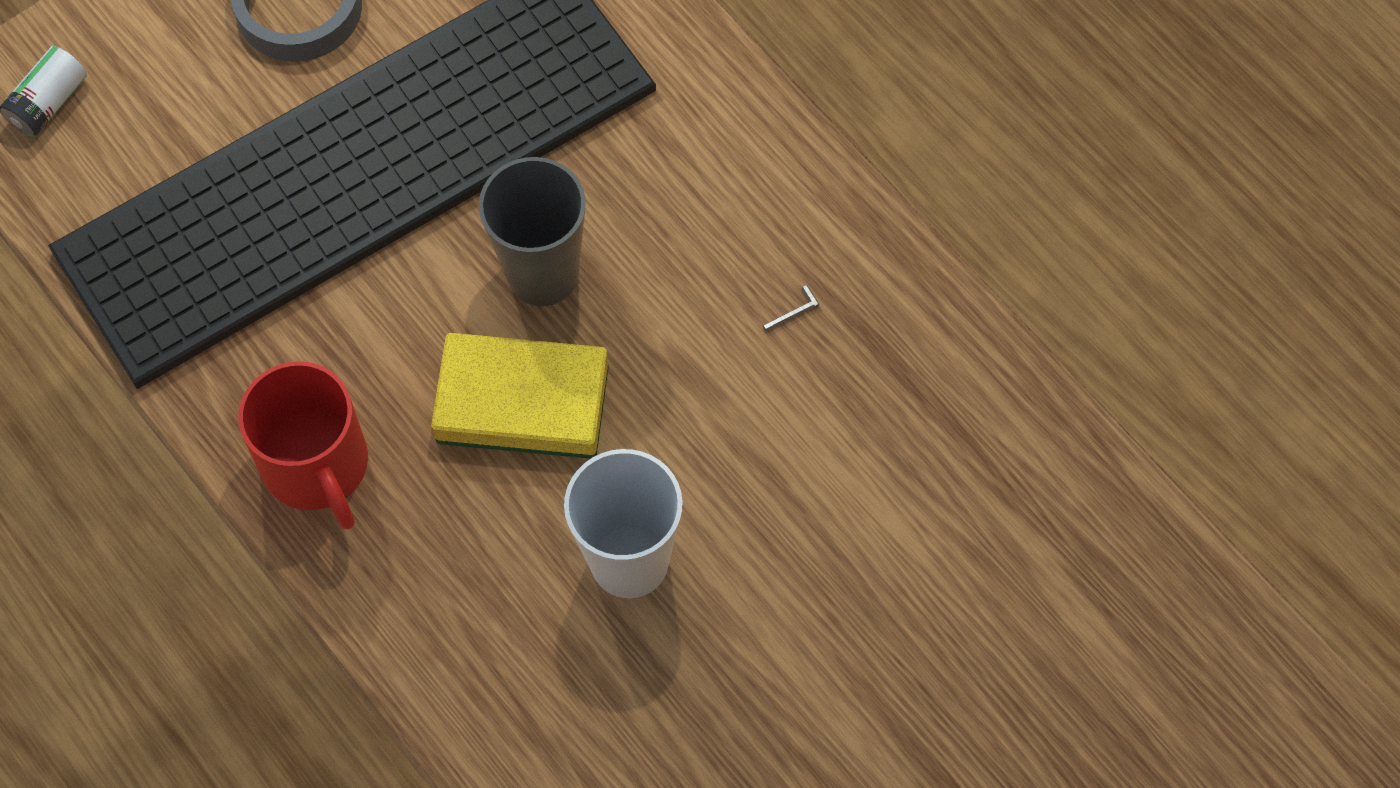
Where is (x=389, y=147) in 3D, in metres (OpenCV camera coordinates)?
(-0.225, -0.179, 1.841)

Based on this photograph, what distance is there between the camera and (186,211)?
5.979ft

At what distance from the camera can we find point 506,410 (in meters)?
1.744

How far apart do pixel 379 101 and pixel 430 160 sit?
6.3 cm

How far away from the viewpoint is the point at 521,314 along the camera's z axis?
1.805m

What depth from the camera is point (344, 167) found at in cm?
183.8

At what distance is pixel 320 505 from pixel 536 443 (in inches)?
6.06

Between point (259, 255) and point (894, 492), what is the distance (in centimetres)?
48.2

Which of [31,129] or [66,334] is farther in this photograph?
[66,334]

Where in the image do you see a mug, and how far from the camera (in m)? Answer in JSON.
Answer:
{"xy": [301, 431], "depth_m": 1.767}

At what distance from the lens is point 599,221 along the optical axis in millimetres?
1834

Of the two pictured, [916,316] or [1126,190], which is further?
[1126,190]

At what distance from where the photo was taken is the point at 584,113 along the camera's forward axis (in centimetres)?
185.4

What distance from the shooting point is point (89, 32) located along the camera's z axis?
1903mm

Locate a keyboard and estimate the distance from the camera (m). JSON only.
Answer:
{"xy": [344, 176], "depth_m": 1.832}

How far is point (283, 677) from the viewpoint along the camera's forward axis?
2.667 metres

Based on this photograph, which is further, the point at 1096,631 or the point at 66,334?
the point at 66,334

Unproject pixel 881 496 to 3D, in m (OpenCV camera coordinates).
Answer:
(0.125, 0.070, 1.747)

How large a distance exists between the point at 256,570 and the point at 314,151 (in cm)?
96.7
